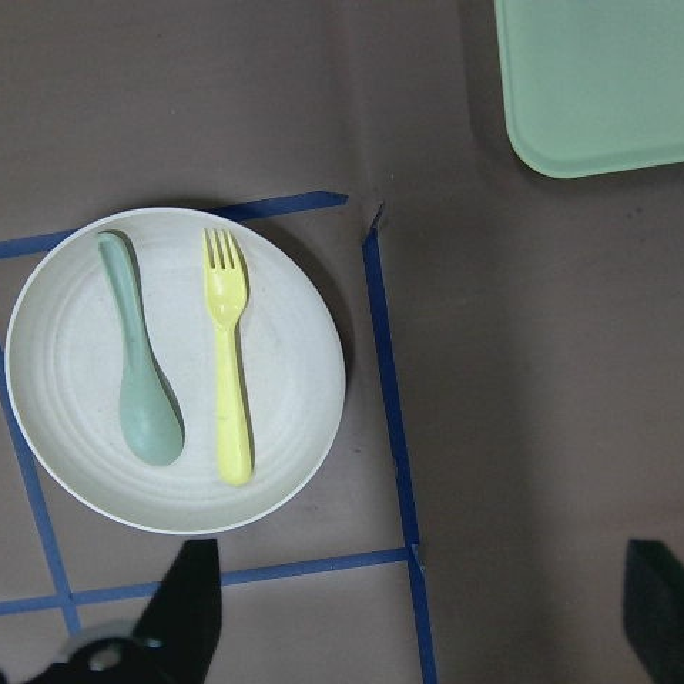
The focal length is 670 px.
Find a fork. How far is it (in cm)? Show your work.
Pixel: (224, 270)
Edge pixels: (224, 231), (230, 483)
Size in the image = sqrt((230 - 224)**2 + (483 - 231)**2) = 252 px
Actual size ~ 15.9 cm
Distance = focal length * actual size / size in the image = 670 * 15.9 / 252 = 42.3 cm
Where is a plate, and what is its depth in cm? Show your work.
Pixel: (61, 356)
Edge pixels: (6, 371), (344, 371)
Size in the image = 344 - 6 = 338 px
Actual size ~ 20.1 cm
Distance = focal length * actual size / size in the image = 670 * 20.1 / 338 = 39.8 cm
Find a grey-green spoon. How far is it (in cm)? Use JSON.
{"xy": [151, 423], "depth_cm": 41.7}
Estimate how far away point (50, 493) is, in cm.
44.7
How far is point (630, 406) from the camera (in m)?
0.432
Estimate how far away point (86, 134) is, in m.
0.384
